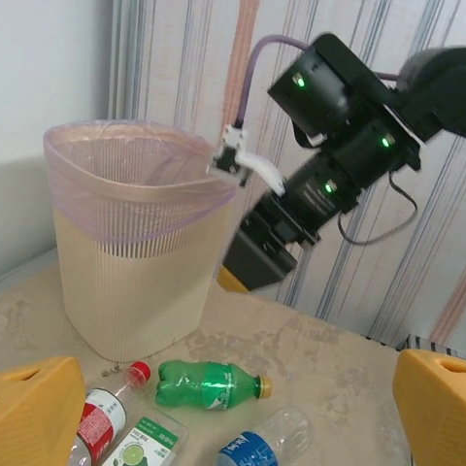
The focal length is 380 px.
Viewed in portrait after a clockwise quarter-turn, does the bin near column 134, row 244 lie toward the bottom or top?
top
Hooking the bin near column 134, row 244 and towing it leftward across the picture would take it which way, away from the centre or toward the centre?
away from the centre
